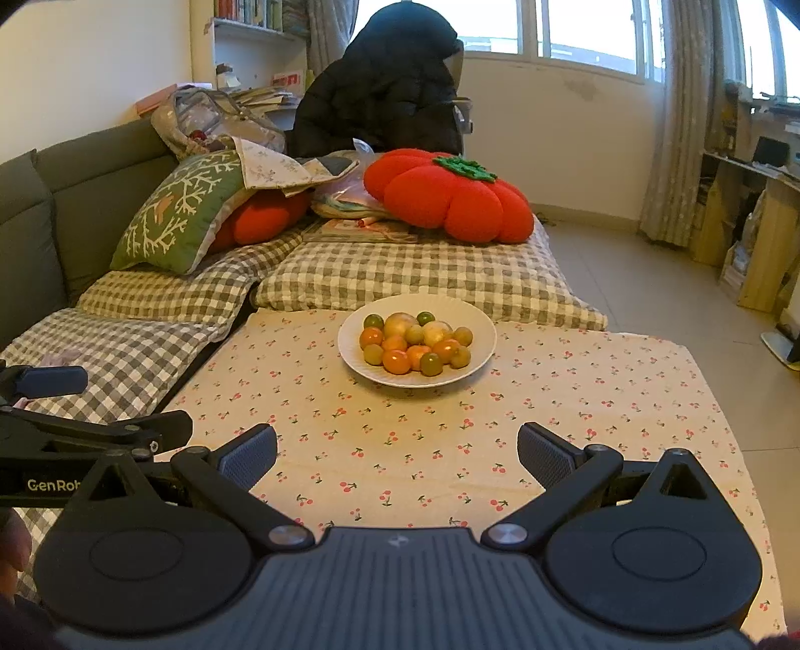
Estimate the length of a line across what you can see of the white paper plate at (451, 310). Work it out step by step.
Actual span ~ 21.2 cm
Opposite edges: (338, 340), (496, 340)
Span in pixels = 496 - 338 = 158 px
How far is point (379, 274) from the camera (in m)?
0.625
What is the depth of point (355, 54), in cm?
118.3
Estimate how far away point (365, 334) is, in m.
0.491
